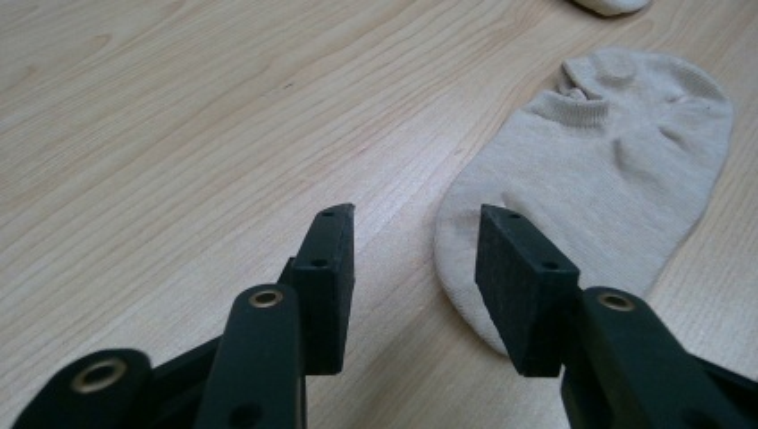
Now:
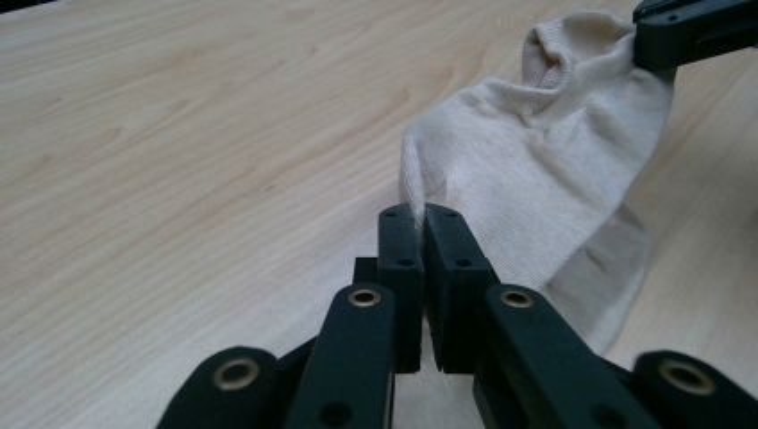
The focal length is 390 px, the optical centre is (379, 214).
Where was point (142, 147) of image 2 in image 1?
[138, 52]
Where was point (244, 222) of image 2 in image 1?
[264, 121]
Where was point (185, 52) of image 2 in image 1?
out of view
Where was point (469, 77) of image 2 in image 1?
out of view
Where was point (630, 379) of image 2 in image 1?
on the gripper
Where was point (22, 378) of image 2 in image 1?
[41, 290]
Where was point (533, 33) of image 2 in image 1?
moved
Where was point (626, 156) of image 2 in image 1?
moved
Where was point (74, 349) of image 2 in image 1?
[92, 259]
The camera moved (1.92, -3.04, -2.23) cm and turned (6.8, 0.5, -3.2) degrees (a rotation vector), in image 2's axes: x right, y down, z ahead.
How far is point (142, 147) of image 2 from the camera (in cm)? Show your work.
Same point in image 1: (138, 52)
Lens distortion: small
Corrected for the turn = (138, 52) rotated by (-6.8, -0.5, 3.2) degrees = (151, 91)
Shift in y = 91 - 147 = -56 px
Pixels from centre = 91 - 214 = -123 px
Depth = (focal length · move down - pixels from centre · move ahead) / shift = (390 · (-3.04) - (-123) · (-2.23)) / (-56) = (-1185.6 - 274.29) / (-56) = -1459.89 / (-56) = 26.1 cm
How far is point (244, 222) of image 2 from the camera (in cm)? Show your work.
Same point in image 1: (264, 121)
Lens distortion: small
Corrected for the turn = (264, 121) rotated by (-6.8, -0.5, 3.2) degrees = (267, 162)
Shift in y = 162 - 222 = -60 px
Pixels from centre = 162 - 214 = -52 px
Depth = (focal length · move down - pixels from centre · move ahead) / shift = (390 · (-3.04) - (-52) · (-2.23)) / (-60) = (-1185.6 - 115.96) / (-60) = -1301.56 / (-60) = 21.7 cm
